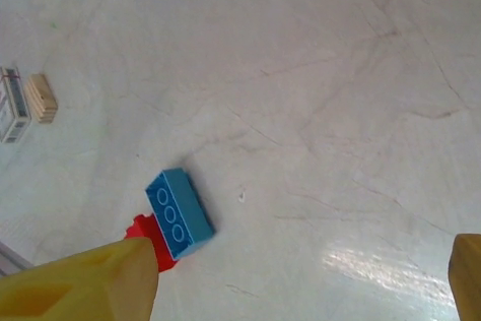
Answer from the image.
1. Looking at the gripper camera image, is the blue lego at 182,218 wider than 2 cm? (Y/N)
Y
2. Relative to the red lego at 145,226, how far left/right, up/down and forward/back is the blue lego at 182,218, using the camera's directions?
3.7 cm right; 1.2 cm up; 2.3 cm back
